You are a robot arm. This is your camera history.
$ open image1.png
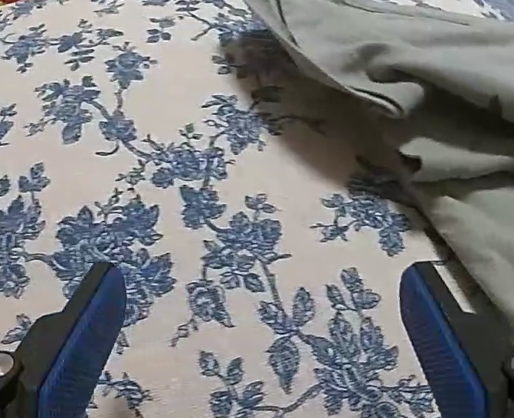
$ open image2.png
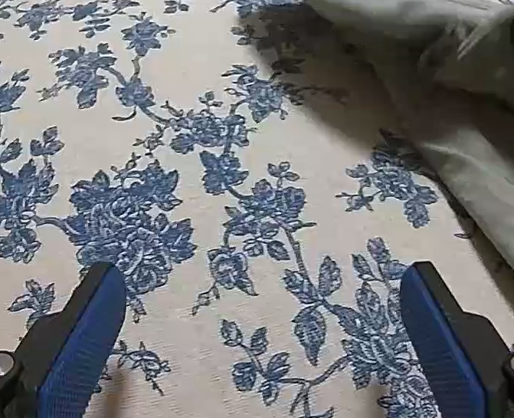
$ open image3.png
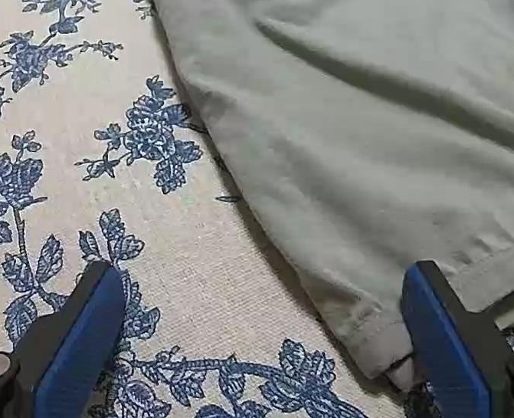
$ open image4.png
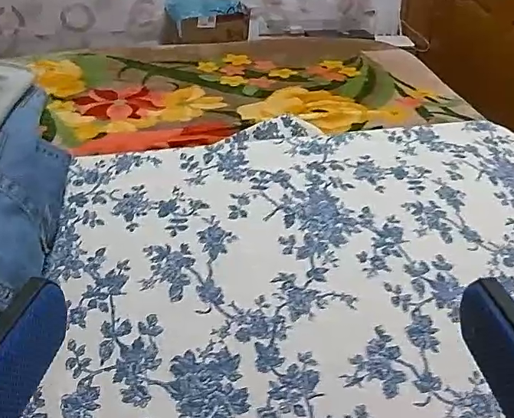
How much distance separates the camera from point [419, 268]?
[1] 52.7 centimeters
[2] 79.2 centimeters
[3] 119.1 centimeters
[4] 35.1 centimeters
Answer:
[4] 35.1 centimeters
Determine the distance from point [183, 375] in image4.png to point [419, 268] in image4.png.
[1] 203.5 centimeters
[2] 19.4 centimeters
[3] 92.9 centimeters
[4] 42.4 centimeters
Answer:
[2] 19.4 centimeters
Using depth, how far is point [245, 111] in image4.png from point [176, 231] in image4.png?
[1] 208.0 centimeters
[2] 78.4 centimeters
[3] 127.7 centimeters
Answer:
[2] 78.4 centimeters
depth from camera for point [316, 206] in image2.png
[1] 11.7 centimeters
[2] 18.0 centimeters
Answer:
[2] 18.0 centimeters
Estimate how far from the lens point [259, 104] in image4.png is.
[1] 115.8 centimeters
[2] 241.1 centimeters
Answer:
[1] 115.8 centimeters
